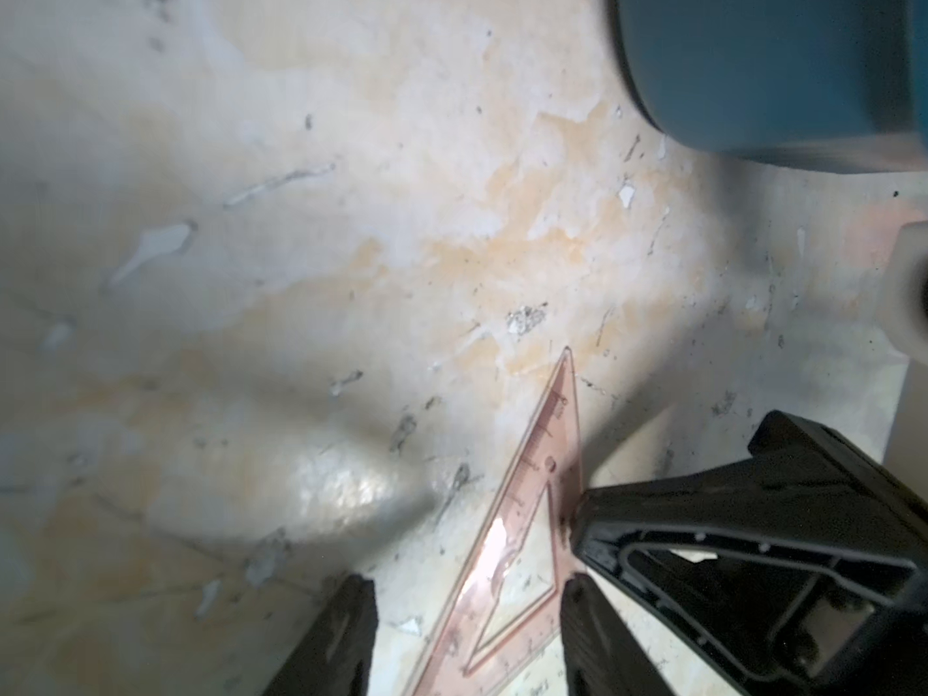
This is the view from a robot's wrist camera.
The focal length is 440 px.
Question: Give the two-axis move, ignoring depth, that centers the gripper on the triangle at pixel <479, 653>.
(A) 0 cm right and 4 cm up (B) 0 cm right and 4 cm down
Answer: (B)

